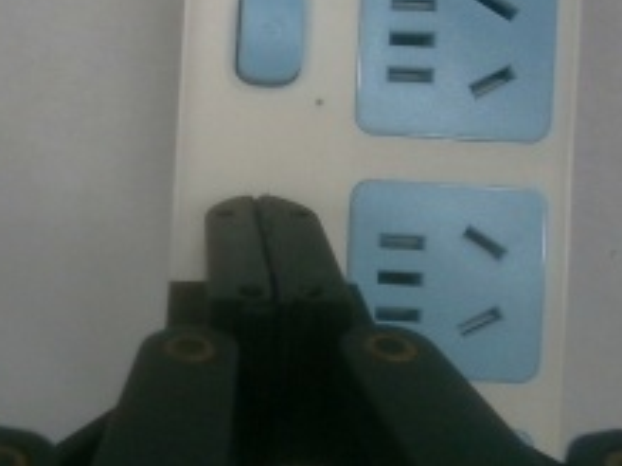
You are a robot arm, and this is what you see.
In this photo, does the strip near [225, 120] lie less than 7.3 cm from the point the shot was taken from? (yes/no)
No.

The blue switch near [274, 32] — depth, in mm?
~107 mm.

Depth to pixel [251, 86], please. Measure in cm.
~10.9 cm.

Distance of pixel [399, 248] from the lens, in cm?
~11.2 cm.

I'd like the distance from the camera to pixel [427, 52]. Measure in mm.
~112 mm.

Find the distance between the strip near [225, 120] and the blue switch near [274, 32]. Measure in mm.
~18 mm.

